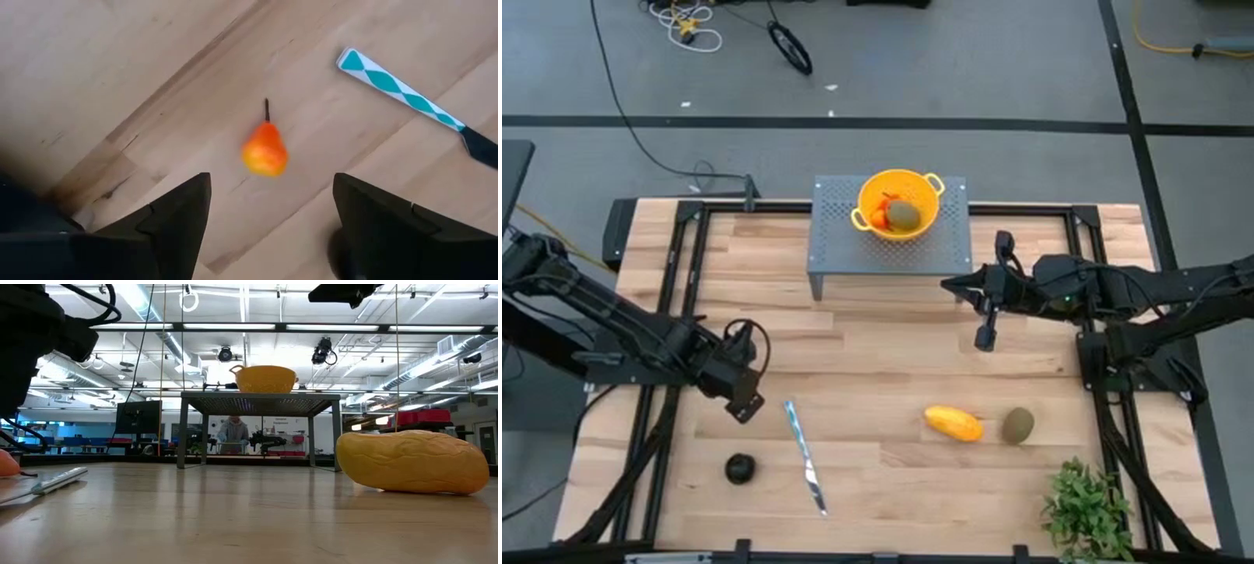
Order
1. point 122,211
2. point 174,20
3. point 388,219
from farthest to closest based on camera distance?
1. point 122,211
2. point 174,20
3. point 388,219

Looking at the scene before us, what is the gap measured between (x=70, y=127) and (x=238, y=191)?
11.5 centimetres

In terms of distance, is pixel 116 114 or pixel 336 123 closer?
pixel 116 114

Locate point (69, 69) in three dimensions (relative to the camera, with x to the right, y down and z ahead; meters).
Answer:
(-0.104, -0.042, 0.143)

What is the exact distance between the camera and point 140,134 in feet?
0.53

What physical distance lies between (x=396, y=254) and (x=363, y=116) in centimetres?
13.4

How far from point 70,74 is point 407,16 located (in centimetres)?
21.6

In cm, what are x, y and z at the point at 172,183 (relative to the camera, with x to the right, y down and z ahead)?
(-5.5, 2.8, 17.4)

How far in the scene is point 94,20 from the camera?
0.14 meters

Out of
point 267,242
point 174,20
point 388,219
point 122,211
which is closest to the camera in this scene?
point 388,219

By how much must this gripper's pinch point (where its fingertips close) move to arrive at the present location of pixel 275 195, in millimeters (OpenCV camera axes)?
(8, 21, 82)

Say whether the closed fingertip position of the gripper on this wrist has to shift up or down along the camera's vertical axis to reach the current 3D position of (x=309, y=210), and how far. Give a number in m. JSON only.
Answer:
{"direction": "down", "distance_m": 0.035}

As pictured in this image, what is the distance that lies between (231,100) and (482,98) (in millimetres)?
198

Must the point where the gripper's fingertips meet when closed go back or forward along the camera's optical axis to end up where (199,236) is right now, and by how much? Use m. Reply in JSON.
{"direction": "back", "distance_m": 0.020}

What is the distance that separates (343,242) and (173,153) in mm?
140

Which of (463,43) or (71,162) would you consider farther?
(463,43)

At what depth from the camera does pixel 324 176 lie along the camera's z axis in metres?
0.19

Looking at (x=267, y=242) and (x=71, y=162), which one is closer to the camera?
(x=71, y=162)

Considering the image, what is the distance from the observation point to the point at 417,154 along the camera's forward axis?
20.3 cm

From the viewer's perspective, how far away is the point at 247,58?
158mm

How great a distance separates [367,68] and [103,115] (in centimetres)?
16.8

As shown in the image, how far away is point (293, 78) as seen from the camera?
167 mm

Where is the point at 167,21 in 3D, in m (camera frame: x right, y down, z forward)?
(-0.048, -0.070, 0.145)

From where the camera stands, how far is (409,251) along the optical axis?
0.206 feet

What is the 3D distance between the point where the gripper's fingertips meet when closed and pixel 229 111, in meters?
0.07

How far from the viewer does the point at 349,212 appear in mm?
92

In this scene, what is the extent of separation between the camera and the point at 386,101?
183 millimetres
